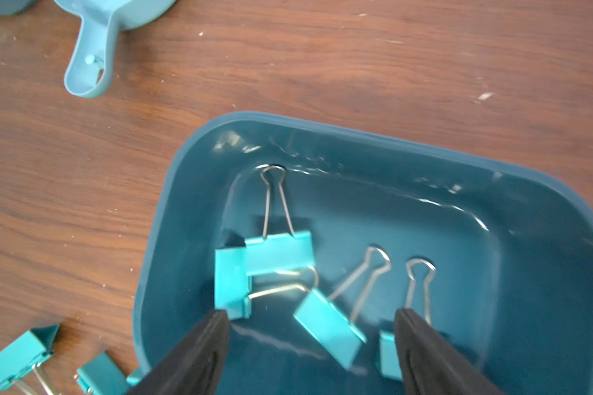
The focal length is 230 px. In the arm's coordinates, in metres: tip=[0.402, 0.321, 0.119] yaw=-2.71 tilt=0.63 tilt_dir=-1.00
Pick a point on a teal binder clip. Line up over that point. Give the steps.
Teal binder clip: at (326, 322)
Going straight down, the gripper lands at: (313, 279)
Error right in the image ~ 0.009 m
Error up in the image ~ -0.027 m
Image right, in the arm's axes = (cos(yaw), sin(yaw)) = (cos(-2.71), sin(-2.71)) = (-0.908, -0.418)
Image up, in the arm's axes = (-sin(yaw), cos(yaw)) = (0.418, -0.908)
Move = error right * image right + error up * image up = 0.009 * (-0.908, -0.418) + (-0.027) * (0.418, -0.908) = (-0.019, 0.021) m
Goal = tip + move = (0.402, 0.321) + (-0.019, 0.021) = (0.383, 0.342) m
Length of the move = sqrt((-0.019)**2 + 0.021**2) = 0.028 m
Lined up to begin with (within 0.02 m)? 0.028 >= 0.02, so no
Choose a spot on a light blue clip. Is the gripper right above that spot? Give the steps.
Light blue clip: at (283, 252)
Going straight down, the gripper lands at: (313, 279)
Error right in the image ~ -0.023 m
Error up in the image ~ 0.021 m
Image right, in the arm's axes = (cos(yaw), sin(yaw)) = (cos(-2.71), sin(-2.71)) = (-0.908, -0.418)
Image up, in the arm's axes = (-sin(yaw), cos(yaw)) = (0.418, -0.908)
Move = error right * image right + error up * image up = -0.023 * (-0.908, -0.418) + 0.021 * (0.418, -0.908) = (0.030, -0.009) m
Goal = tip + move = (0.402, 0.321) + (0.030, -0.009) = (0.432, 0.312) m
Length of the move = sqrt(0.030**2 + (-0.009)**2) = 0.031 m
Lined up (within 0.02 m)? 0.031 >= 0.02, so no
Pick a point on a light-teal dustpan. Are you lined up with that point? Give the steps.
Light-teal dustpan: at (100, 16)
Going straight down, the gripper lands at: (313, 279)
Error right in the image ~ -0.208 m
Error up in the image ~ 0.230 m
Image right, in the arm's axes = (cos(yaw), sin(yaw)) = (cos(-2.71), sin(-2.71)) = (-0.908, -0.418)
Image up, in the arm's axes = (-sin(yaw), cos(yaw)) = (0.418, -0.908)
Move = error right * image right + error up * image up = -0.208 * (-0.908, -0.418) + 0.230 * (0.418, -0.908) = (0.285, -0.122) m
Goal = tip + move = (0.402, 0.321) + (0.285, -0.122) = (0.687, 0.199) m
Length of the move = sqrt(0.285**2 + (-0.122)**2) = 0.310 m
Lined up (within 0.02 m)? 0.310 >= 0.02, so no
